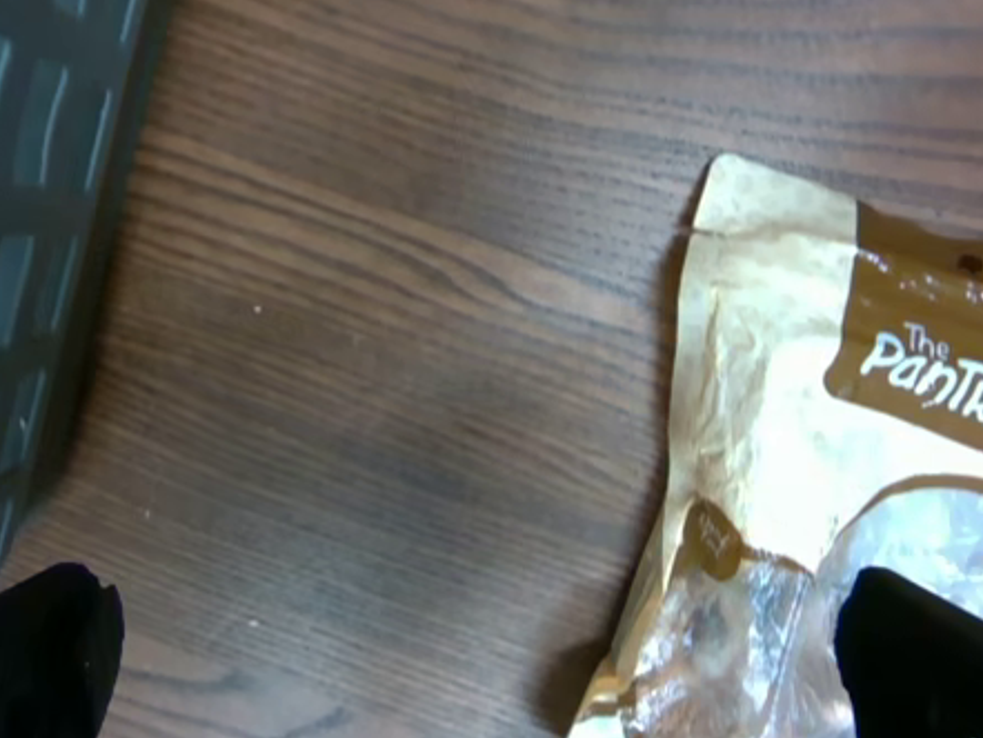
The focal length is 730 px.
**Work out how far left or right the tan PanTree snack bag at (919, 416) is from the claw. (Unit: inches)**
5.0 to the right

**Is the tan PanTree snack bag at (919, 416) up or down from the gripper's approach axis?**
down

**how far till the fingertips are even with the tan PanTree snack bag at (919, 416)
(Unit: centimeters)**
9.8

